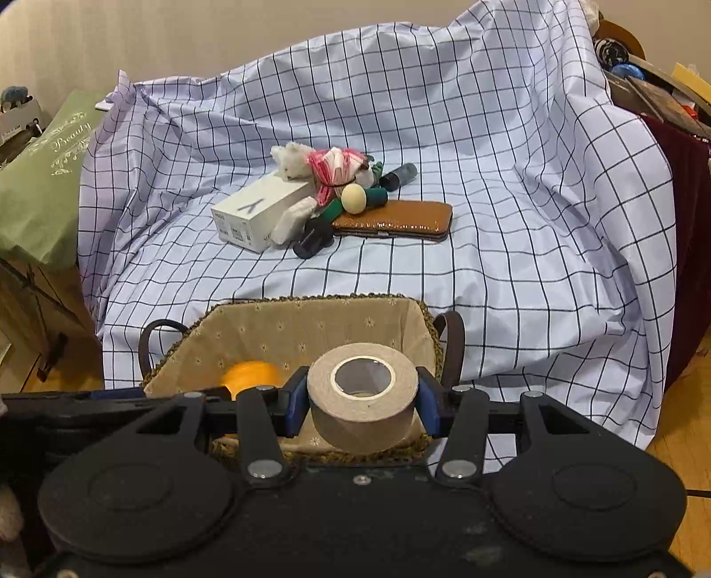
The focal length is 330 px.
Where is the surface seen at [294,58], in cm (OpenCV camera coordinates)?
(-13.4, -44.5, 51.3)

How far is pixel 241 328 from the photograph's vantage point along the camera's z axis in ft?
1.15

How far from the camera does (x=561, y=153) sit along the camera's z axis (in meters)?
0.38

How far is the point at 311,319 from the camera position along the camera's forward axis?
34.0 cm

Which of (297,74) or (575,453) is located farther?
(297,74)

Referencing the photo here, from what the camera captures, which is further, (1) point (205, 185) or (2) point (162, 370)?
(1) point (205, 185)

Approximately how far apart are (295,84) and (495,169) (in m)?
0.41

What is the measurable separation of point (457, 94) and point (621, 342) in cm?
48.5

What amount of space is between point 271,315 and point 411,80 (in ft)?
1.61

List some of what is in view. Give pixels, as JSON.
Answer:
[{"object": "beige tape roll", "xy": [365, 396]}]

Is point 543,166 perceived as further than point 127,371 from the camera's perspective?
Yes

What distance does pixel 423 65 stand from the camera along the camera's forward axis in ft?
1.64

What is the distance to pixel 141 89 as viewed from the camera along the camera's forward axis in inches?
21.12

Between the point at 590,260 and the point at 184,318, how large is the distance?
480mm

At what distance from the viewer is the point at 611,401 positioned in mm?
300

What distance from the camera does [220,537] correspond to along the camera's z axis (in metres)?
0.04

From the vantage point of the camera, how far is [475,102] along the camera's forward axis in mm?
505

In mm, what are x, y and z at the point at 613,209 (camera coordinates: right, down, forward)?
(251, -83, 258)
